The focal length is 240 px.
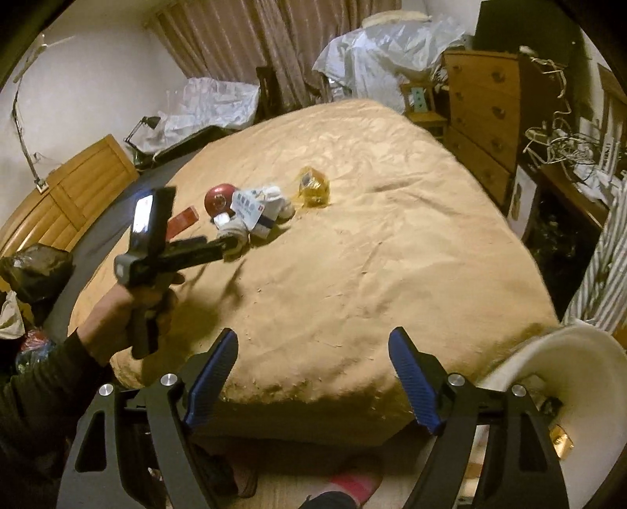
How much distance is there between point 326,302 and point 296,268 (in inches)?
2.79

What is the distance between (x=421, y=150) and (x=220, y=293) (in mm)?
498

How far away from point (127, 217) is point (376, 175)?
3.513 feet

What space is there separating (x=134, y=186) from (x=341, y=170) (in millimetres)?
1654

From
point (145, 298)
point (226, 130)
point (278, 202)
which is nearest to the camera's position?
point (145, 298)

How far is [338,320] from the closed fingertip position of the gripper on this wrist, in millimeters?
119

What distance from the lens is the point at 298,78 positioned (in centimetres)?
188.9

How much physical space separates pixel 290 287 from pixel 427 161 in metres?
0.377

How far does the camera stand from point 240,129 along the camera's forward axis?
68.48 inches

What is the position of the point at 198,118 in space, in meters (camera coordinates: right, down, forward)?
(-1.034, -1.321, 1.691)

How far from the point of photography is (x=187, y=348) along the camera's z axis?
26.5 centimetres

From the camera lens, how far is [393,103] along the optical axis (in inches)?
58.89

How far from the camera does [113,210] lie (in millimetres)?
1094

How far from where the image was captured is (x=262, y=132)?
3.365 feet

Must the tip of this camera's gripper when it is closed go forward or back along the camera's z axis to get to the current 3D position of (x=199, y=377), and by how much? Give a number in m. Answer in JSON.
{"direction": "back", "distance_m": 0.053}

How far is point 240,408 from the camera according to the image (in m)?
0.228

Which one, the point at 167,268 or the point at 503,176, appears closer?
the point at 167,268

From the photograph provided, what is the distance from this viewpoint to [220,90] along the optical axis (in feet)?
6.040

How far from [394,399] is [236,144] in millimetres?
1178

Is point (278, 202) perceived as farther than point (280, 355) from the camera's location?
Yes

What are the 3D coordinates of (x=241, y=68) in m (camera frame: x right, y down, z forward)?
(-0.762, -2.104, 1.838)

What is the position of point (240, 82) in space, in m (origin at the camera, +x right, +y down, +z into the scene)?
(-0.791, -1.978, 1.947)

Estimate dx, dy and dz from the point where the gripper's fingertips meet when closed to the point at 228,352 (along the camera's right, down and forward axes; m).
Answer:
(-0.040, 0.003, -0.029)

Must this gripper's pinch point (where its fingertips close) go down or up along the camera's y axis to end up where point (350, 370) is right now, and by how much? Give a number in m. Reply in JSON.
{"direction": "down", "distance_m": 0.064}

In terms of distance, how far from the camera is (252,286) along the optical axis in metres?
0.311

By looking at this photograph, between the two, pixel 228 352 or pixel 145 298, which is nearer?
pixel 228 352

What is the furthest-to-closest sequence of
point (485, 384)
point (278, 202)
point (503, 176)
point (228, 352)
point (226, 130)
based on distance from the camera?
point (226, 130) > point (503, 176) > point (278, 202) > point (485, 384) > point (228, 352)
